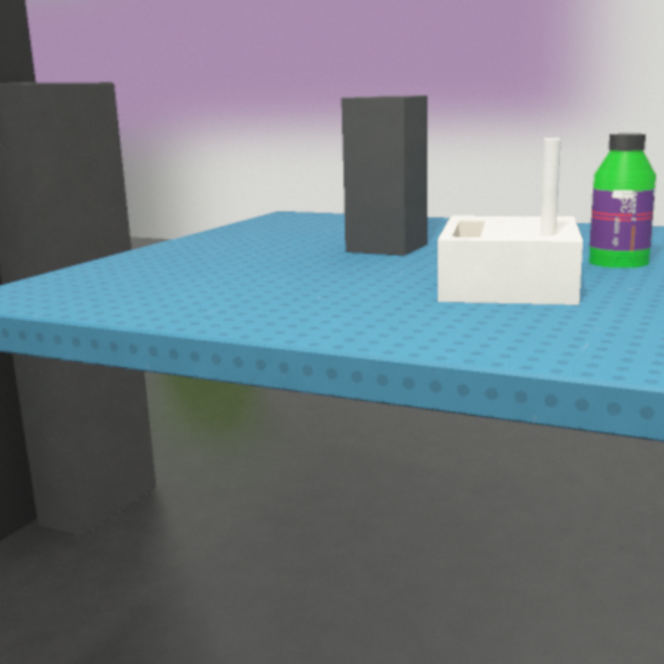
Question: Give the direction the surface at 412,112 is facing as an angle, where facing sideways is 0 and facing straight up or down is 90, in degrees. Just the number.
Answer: 0

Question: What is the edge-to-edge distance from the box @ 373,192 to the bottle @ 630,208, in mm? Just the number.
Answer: 164

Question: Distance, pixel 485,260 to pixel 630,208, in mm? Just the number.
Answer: 175

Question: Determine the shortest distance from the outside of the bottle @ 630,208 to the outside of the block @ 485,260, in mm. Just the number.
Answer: 34

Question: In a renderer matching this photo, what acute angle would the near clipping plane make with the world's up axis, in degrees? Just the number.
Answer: 16

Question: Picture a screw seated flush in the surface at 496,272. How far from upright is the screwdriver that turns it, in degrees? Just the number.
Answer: 90

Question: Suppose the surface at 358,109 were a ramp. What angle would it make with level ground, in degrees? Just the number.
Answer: 90

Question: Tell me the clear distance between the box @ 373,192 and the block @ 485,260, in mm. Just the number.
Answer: 75

